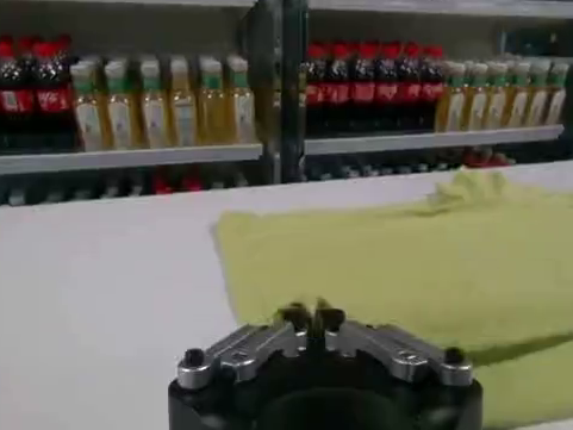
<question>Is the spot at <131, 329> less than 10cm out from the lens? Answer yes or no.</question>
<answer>no</answer>
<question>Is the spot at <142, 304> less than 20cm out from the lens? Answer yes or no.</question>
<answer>no</answer>
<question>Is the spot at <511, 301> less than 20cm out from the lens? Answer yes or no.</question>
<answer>no</answer>
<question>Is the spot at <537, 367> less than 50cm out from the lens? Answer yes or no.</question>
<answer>yes</answer>
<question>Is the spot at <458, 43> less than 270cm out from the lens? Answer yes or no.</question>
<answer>yes</answer>
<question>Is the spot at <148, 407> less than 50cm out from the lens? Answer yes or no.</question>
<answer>yes</answer>
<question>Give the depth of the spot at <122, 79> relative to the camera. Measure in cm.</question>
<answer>The camera's distance to the spot at <122, 79> comes out to 91.4cm.</answer>
